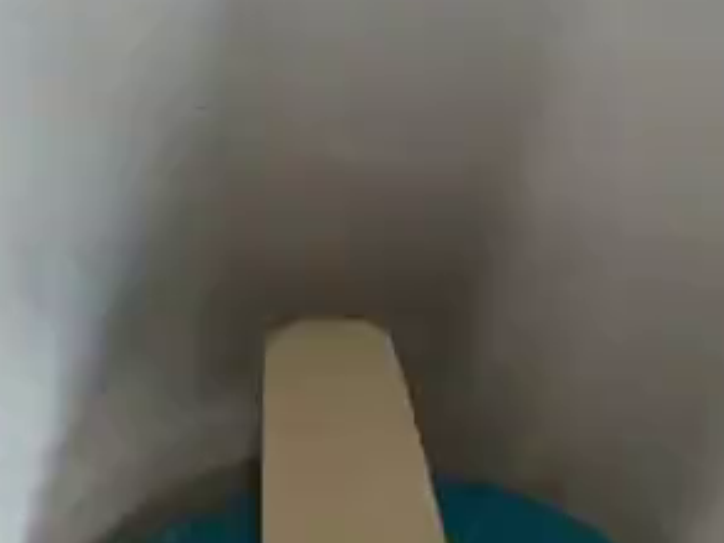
Q1. From where this photo was taken, how far away is the point at (16, 283) (meters)?
A1. 0.245 m

Q2. What is the depth value of the point at (487, 378) (meters)?
A2. 0.271 m

Q3. Identify whichever of the point at (38, 202) and the point at (326, 420) lies farther from the camera.
A3. the point at (38, 202)

Q4. The point at (487, 378) to the point at (38, 202), how far (meters)?
A4. 0.127 m

